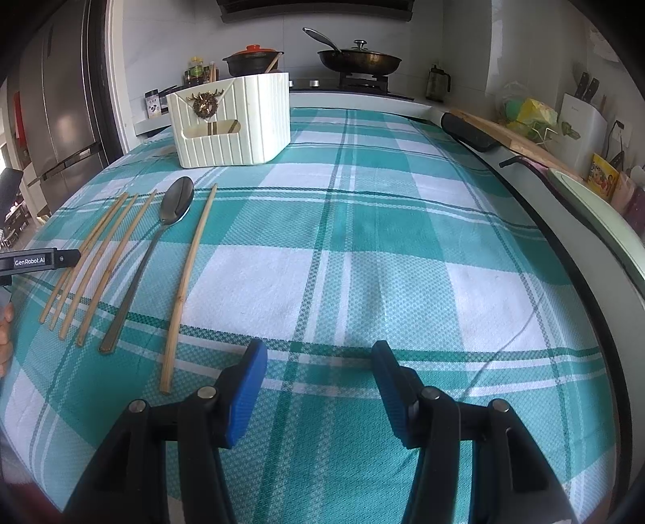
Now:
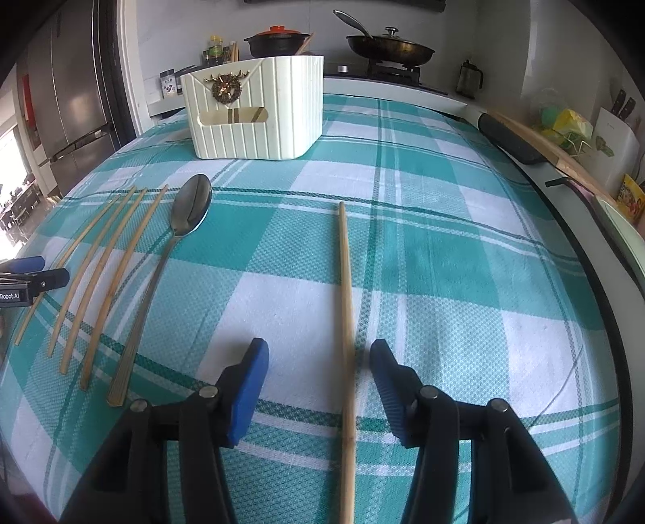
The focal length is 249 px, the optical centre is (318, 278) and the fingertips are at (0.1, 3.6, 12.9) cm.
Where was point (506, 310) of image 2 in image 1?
[451, 262]
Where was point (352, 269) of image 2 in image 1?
[306, 237]
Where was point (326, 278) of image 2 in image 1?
[284, 244]
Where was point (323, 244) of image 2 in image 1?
[283, 222]
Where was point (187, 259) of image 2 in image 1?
[174, 241]
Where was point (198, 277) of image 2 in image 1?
[183, 252]
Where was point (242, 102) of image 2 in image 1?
[219, 117]
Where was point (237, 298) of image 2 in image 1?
[212, 263]
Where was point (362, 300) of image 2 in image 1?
[313, 257]
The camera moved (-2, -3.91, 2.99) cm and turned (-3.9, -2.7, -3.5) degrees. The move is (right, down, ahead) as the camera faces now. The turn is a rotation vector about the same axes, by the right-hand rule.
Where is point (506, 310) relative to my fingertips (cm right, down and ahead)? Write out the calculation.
Same point in image 1: (451, 262)
Lens distortion: too large to triangulate
Estimated depth ≈ 13.5 cm
Right of the camera ≈ 13.1 cm
Down from the camera ≈ 2.2 cm
Offset = (right, down, depth) − fingertips = (13.1, 2.2, 13.5) − (0.1, 3.6, 12.9) = (13.0, -1.4, 0.6) cm
Would closing now pinch that exact spot? no
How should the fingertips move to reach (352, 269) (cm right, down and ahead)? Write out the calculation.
Same point in image 1: (306, 237)
Lens distortion: small
With the camera's turn undone = (306, 237) rotated by (3.9, 2.7, 3.5) degrees = (321, 219)
Disparity in y = 219 − 269 = -50 px
Pixels from centre = 219 − 278 = -59 px
Depth = (focal length × move down − pixels from centre × move ahead) / disparity = (249 × (-3.91) − (-59) × 2.99) / (-50) = (-973.59 − (-176.41)) / (-50) = -797.18 / (-50) = 15.9 cm
Right of the camera = (x − centre x) × depth / focal length = (352 − 318) × 15.9 / 249 = 2.2 cm
Down from the camera = (y − centre y) × depth / focal length = (269 − 278) × 15.9 / 249 = -0.6 cm
Offset = (right, down, depth) − fingertips = (2.2, -0.6, 15.9) − (0.1, 3.6, 12.9) = (2.1, -4.2, 3.0) cm
Would closing now pinch that exact spot? no
